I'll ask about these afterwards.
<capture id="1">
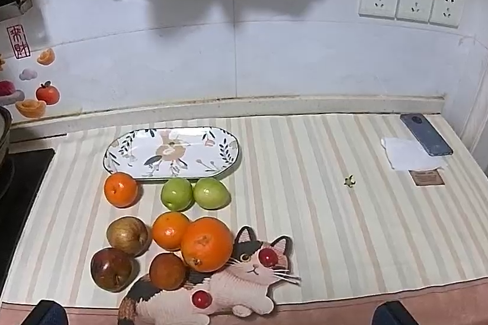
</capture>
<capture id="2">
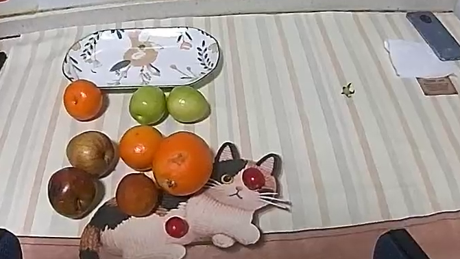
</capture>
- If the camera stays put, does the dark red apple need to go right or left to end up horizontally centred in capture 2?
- right
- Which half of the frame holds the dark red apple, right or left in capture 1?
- left
